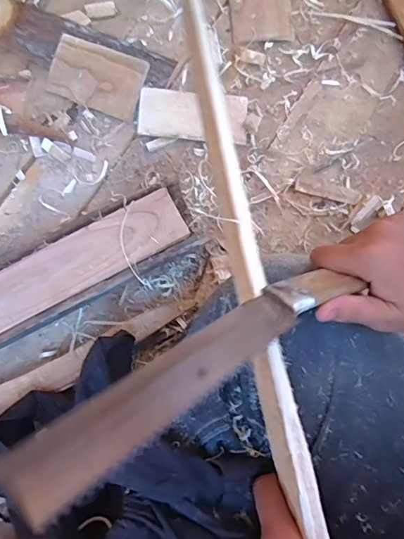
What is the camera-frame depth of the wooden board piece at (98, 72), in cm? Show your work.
Opposite edges: (51, 62), (140, 93)
Real size across the view ≈ 12.1 cm
Size in pixels = √((140 - 51)² + (93 - 62)²) = 94 px
Focal length ≈ 440 px
Distance from the camera = focal length × real size / size in pixels = 440 × 12.1 / 94 = 56.6 cm
